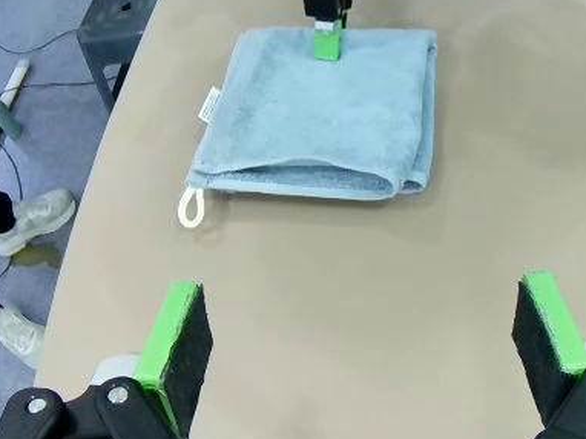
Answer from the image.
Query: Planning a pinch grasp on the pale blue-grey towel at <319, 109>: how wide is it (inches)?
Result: 7.4in.
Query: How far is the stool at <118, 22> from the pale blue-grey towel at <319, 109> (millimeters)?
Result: 1111mm.
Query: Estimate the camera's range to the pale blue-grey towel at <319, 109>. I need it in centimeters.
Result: 45.8cm.
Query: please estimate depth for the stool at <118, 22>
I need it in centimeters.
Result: 134.6cm.
